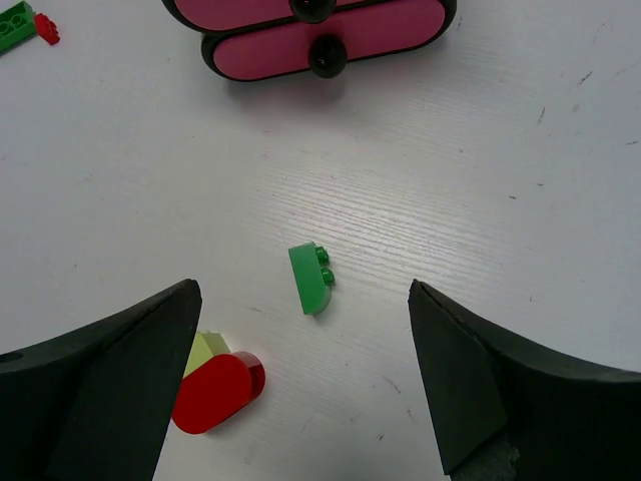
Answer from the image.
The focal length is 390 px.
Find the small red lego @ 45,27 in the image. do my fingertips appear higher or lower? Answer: In the image, the fingertips appear lower than the small red lego @ 45,27.
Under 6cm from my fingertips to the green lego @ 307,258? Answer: No.
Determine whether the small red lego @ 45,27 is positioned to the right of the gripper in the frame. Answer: No.
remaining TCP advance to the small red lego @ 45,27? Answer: The small red lego @ 45,27: 32.7cm.
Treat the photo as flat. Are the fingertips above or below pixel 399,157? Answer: In the photo, the fingertips are below pixel 399,157.
